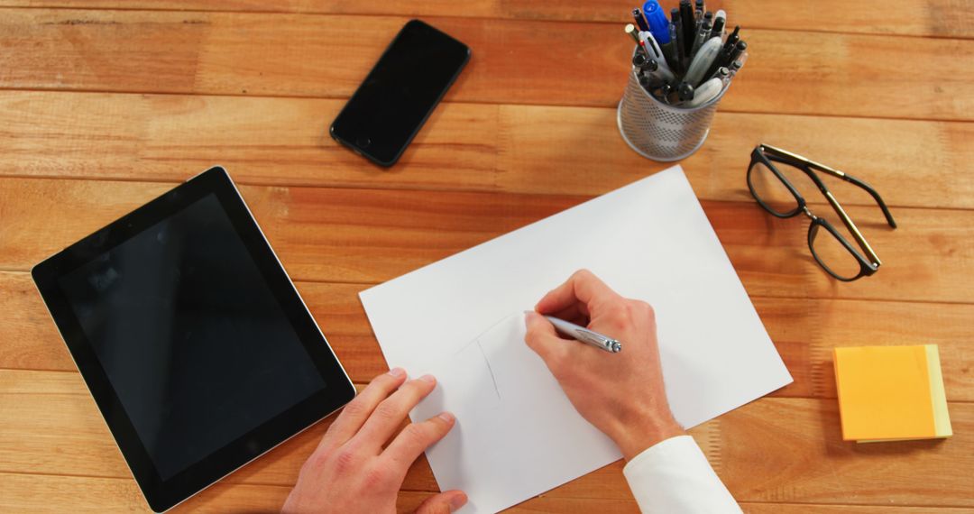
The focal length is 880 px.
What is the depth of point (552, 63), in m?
0.778
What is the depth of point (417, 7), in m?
0.791
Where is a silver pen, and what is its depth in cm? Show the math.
Location: (585, 335)
Edge pixels: (545, 317), (621, 350)
Size in the image = √((621 − 545)² + (350 − 317)²) = 83 px
Actual size ≈ 6.3 cm
Distance = focal length × actual size / size in the image = 880 × 6.3 / 83 = 66.8 cm
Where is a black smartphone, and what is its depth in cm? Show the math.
Location: (399, 94)
Edge pixels: (354, 150), (446, 35)
Size in the image = √((446 − 354)² + (150 − 35)²) = 147 px
Actual size ≈ 12.9 cm
Distance = focal length × actual size / size in the image = 880 × 12.9 / 147 = 77.2 cm
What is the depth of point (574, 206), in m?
0.750
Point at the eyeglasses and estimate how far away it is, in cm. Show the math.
Location: (795, 205)
Edge pixels: (755, 150), (874, 270)
Size in the image = √((874 − 755)² + (270 − 150)²) = 169 px
Actual size ≈ 14.2 cm
Distance = focal length × actual size / size in the image = 880 × 14.2 / 169 = 73.9 cm
